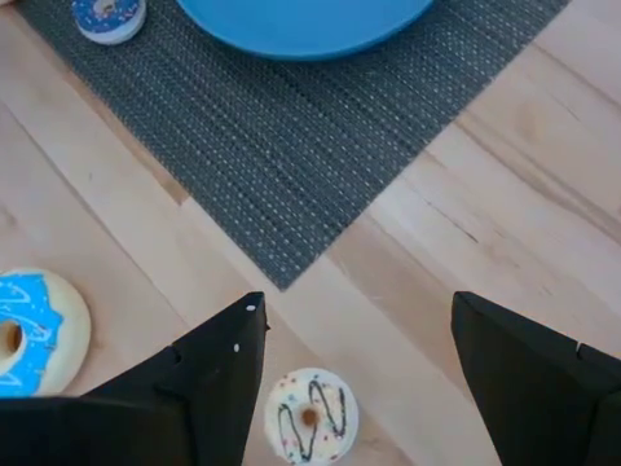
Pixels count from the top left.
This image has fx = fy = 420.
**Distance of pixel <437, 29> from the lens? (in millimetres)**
269 millimetres

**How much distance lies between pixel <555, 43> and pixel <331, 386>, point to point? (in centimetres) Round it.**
25 centimetres

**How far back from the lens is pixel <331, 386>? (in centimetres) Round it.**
22 centimetres

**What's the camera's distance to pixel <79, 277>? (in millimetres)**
268 millimetres

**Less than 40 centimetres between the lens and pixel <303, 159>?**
yes

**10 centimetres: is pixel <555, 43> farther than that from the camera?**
yes

